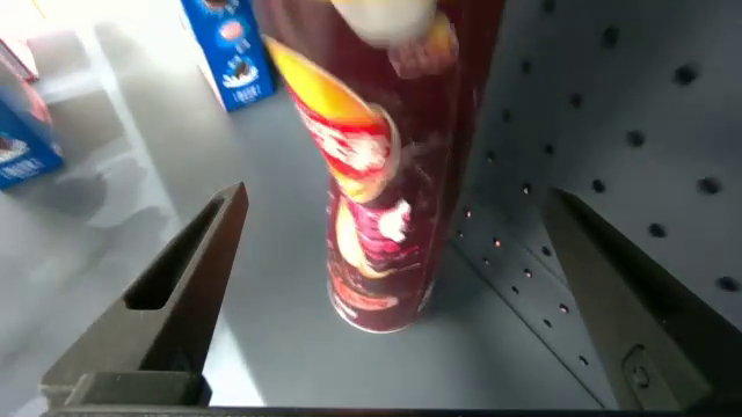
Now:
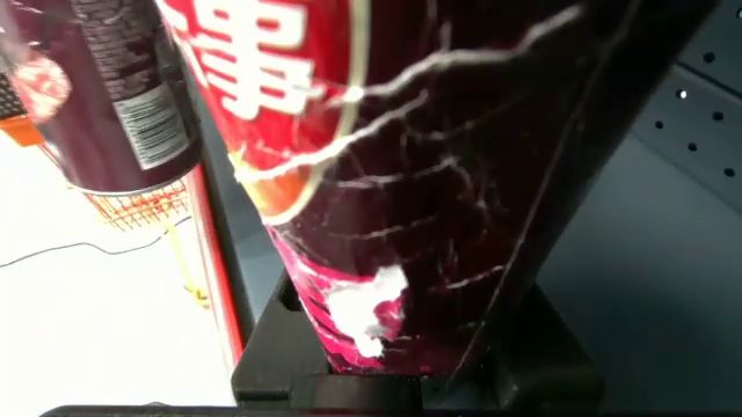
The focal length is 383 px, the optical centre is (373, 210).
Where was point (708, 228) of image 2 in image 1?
[465, 327]
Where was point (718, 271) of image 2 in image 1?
[465, 376]
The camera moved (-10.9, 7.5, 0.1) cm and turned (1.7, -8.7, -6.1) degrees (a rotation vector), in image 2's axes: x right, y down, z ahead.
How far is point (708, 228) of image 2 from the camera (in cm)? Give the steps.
Match in image 1: (465, 327)
Lens distortion: small
Without the rotation = (465, 327) rotated by (-1.7, 8.7, 6.1) degrees = (516, 358)
Disparity in x = 516 - 708 = -192 px
Pixels from centre = 516 - 373 = 143 px
Depth = (focal length × move right - pixels from centre × move ahead) / disparity = (383 × (-10.9) - 143 × 0.1) / (-192) = (-4174.7 - 14.3) / (-192) = -4189 / (-192) = 21.8 cm
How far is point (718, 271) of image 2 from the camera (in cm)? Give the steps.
Match in image 1: (465, 376)
Lens distortion: small
Without the rotation = (465, 376) rotated by (-1.7, 8.7, 6.1) degrees = (511, 411)
Disparity in x = 511 - 718 = -207 px
Pixels from centre = 511 - 373 = 138 px
Depth = (focal length × move right - pixels from centre × move ahead) / disparity = (383 × (-10.9) - 138 × 0.1) / (-207) = (-4174.7 - 13.8) / (-207) = -4188.5 / (-207) = 20.2 cm
